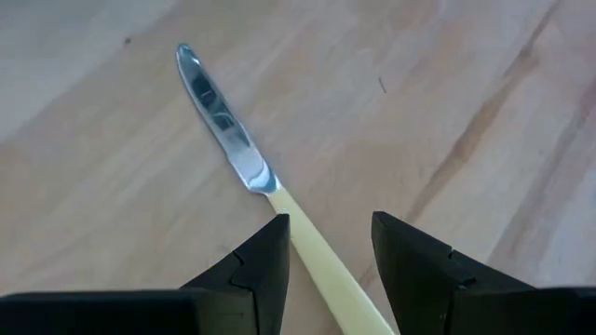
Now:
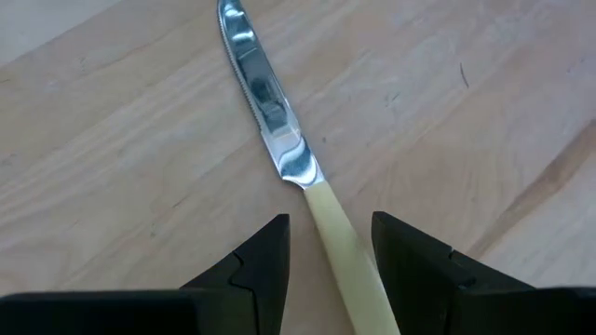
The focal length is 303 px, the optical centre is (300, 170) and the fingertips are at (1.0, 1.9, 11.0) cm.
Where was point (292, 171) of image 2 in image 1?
[257, 184]
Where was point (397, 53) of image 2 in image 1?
[326, 75]
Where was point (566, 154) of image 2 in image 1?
[467, 134]
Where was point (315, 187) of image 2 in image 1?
[276, 194]
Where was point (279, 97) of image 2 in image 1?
[237, 125]
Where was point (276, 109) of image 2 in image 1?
[235, 137]
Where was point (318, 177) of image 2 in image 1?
[278, 185]
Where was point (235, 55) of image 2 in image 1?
[196, 96]
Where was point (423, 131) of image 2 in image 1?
[355, 133]
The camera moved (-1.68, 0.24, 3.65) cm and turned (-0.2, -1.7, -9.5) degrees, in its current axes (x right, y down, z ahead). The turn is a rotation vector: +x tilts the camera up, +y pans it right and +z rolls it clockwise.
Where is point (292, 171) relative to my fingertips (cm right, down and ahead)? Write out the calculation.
Match in image 1: (257, 184)
Lens distortion: small
Corrected for the turn = (257, 184) rotated by (0.2, 1.7, 9.5) degrees = (264, 176)
Parallax in x = 264 - 292 = -28 px
Pixels from centre = 264 - 300 = -36 px
Depth = (focal length · move right - pixels from centre · move ahead) / parallax = (303 · (-1.68) - (-36) · 3.65) / (-28) = (-509.04 - (-131.4)) / (-28) = -377.64 / (-28) = 13.5 cm
Right of the camera = (x - centre x) · depth / focal length = (292 - 300) · 13.5 / 303 = -0.4 cm
Down from the camera = (y - centre y) · depth / focal length = (171 - 170) · 13.5 / 303 = 0.0 cm
From the fingertips = (right, down, depth) - fingertips = (-0.4, 0.0, 13.5) - (1.0, 1.9, 11.0) = (-1.4, -1.9, 2.5) cm
Between the fingers? no
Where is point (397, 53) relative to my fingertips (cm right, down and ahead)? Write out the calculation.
Match in image 1: (326, 75)
Lens distortion: small
Corrected for the turn = (326, 75) rotated by (0.2, 1.7, 9.5) degrees = (351, 80)
Parallax in x = 351 - 397 = -46 px
Pixels from centre = 351 - 300 = 51 px
Depth = (focal length · move right - pixels from centre · move ahead) / parallax = (303 · (-1.68) - 51 · 3.65) / (-46) = (-509.04 - 186.15) / (-46) = -695.19 / (-46) = 15.1 cm
Right of the camera = (x - centre x) · depth / focal length = (397 - 300) · 15.1 / 303 = 4.8 cm
Down from the camera = (y - centre y) · depth / focal length = (53 - 170) · 15.1 / 303 = -5.8 cm
From the fingertips = (right, down, depth) - fingertips = (4.8, -5.8, 15.1) - (1.0, 1.9, 11.0) = (3.8, -7.7, 4.1) cm
Between the fingers? no
